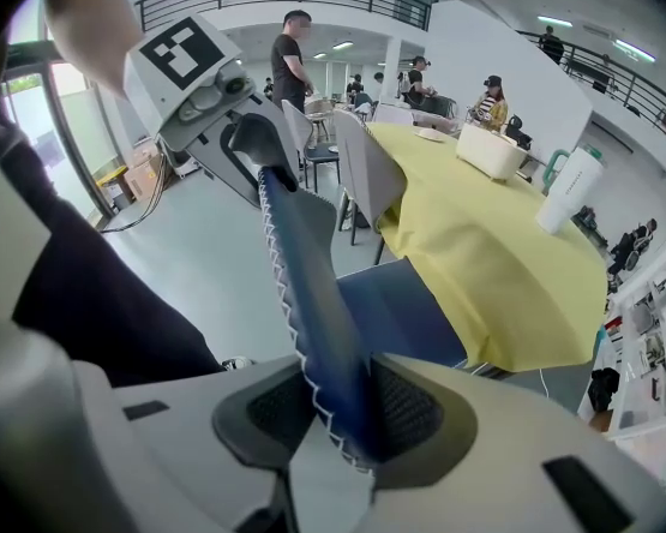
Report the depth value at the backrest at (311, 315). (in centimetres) The depth is 9.5 centimetres.
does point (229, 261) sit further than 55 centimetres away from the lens Yes
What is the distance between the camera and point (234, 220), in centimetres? 154.2 centimetres or so.
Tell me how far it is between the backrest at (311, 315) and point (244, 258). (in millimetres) Looks like 1343 millimetres.
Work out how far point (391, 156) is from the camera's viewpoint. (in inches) Somewhere near 18.2 inches.
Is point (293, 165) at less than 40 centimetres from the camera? Yes
